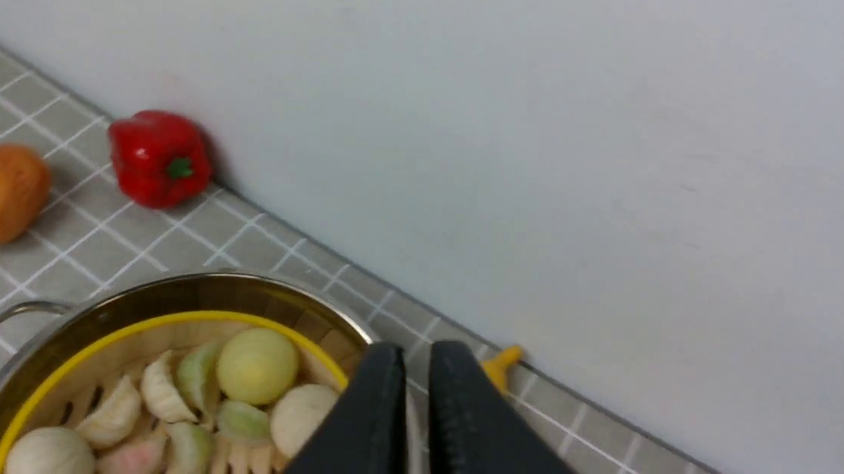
Suppose the image is cut in two down the middle and only the left piece is saved. Is the red pepper located at (160, 162) in the saved piece?
A) no
B) yes
Answer: B
To back away from the pot located at (227, 291), should the gripper move toward the left or right side of the image?
A) left
B) right
Answer: B
